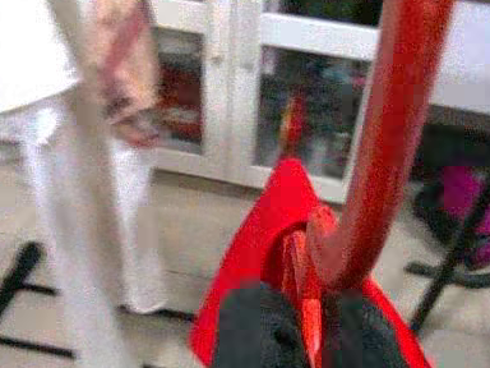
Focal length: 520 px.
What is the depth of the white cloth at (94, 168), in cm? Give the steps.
Real size ≈ 13.9 cm
Edges: (34, 187), (151, 151)
Size in pixels = sqrt((151 - 34)^2 + (187 - 151)^2) = 122 px
Distance = focal length * real size / size in pixels = 520 * 13.9 / 122 = 59.2 cm
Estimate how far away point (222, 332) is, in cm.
7.5
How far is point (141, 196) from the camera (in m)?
0.624
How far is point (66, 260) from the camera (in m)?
0.672
